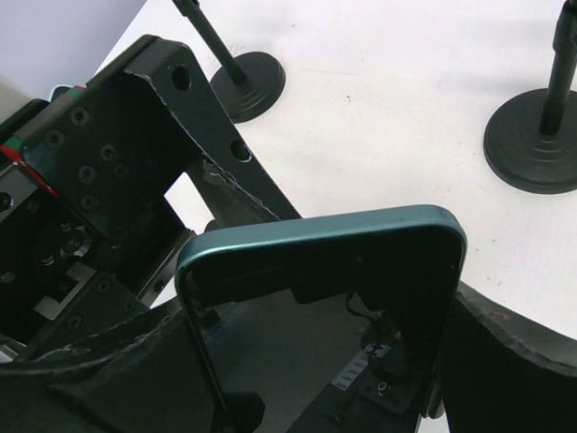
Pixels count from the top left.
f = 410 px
| measured fingertip distance to the stand at (548, 153) | 11.9 inches |
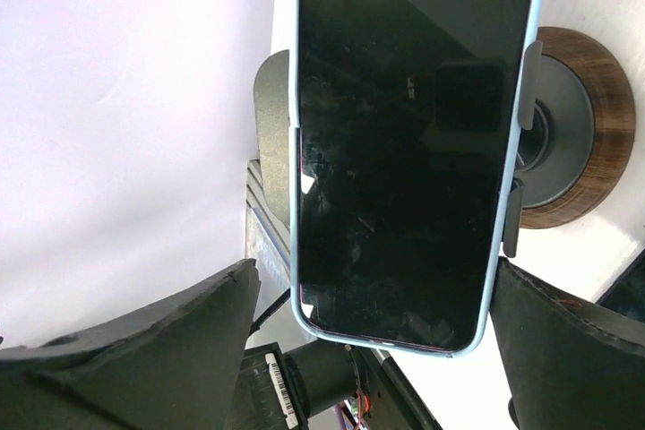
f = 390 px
| measured fingertip distance to the light blue case at (531, 30) | 3.7 inches |
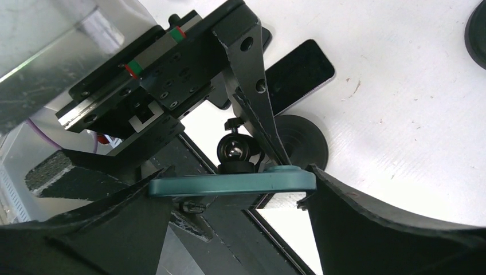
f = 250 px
| measured fingertip distance to the phone at (302, 71) | 10.1 inches |
